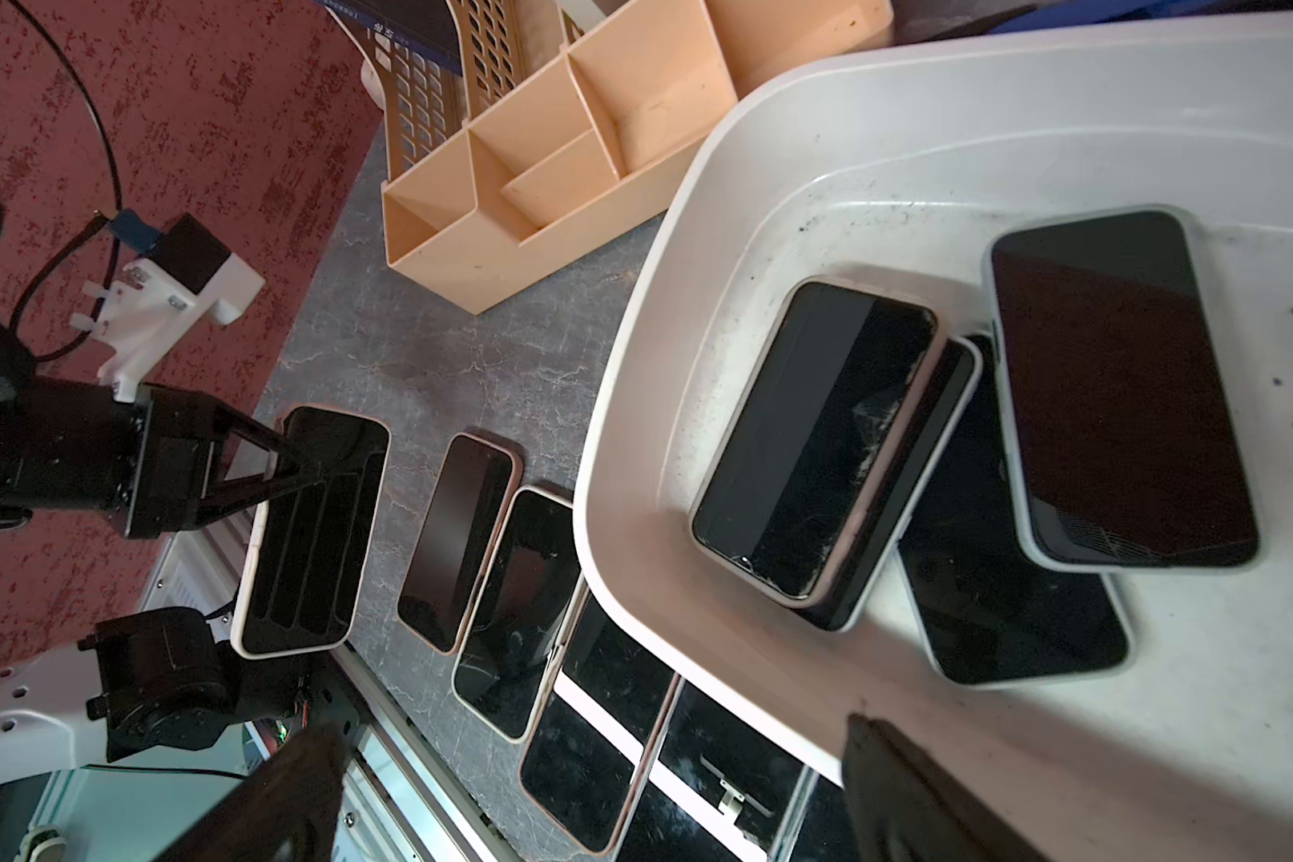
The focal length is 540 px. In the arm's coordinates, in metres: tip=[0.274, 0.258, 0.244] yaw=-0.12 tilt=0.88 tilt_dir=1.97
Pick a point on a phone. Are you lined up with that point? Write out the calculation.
Phone: pixel (1117, 416)
Spot straight below the gripper: (802, 668)
Offset right in the image ≈ 0.135 m
Offset up in the image ≈ 0.101 m
Image right, in the arm's axes = (cos(yaw), sin(yaw)) = (cos(-0.12), sin(-0.12)) = (0.993, -0.120)
Image up, in the arm's axes = (-sin(yaw), cos(yaw)) = (0.120, 0.993)
Move = offset right * image right + offset up * image up = 0.135 * (0.993, -0.120) + 0.101 * (0.120, 0.993) = (0.146, 0.084) m
New position = tip + move = (0.274, 0.258) + (0.146, 0.084) = (0.420, 0.342) m
Length of the move = sqrt(0.146^2 + 0.084^2) = 0.168 m
Lined up (within 0.02 m)? 0.168 >= 0.02, so no
